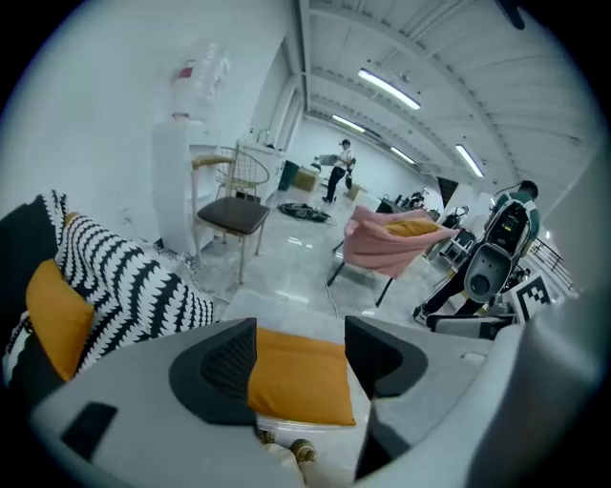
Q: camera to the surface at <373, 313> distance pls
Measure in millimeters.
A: 1145 mm.
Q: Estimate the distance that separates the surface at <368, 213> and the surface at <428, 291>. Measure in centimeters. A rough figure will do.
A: 169 cm.
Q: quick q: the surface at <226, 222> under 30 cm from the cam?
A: No.
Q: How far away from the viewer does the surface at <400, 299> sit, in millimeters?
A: 1424 mm.
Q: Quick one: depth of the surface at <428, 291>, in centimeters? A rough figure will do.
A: 182 cm.
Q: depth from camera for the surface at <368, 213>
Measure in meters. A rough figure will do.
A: 1.38 m.
